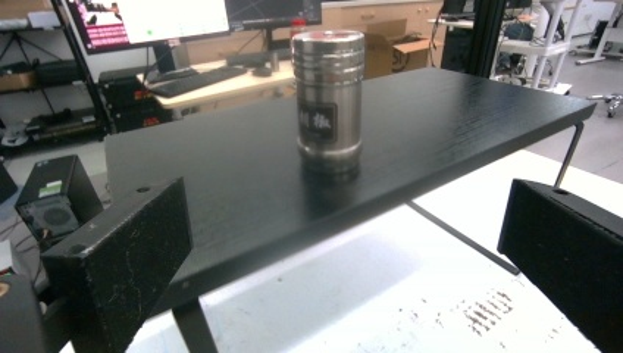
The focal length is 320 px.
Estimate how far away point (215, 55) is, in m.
2.178
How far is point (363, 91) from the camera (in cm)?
35.7
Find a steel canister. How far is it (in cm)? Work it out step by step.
Pixel: (328, 100)
Opposite edges: (327, 31), (327, 174)
Apparent span = 174 - 31 = 143 px
Actual span ≈ 8.3 cm
Distance = focal length * actual span / apparent span = 320 * 8.3 / 143 = 18.6 cm
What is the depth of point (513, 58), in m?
3.242
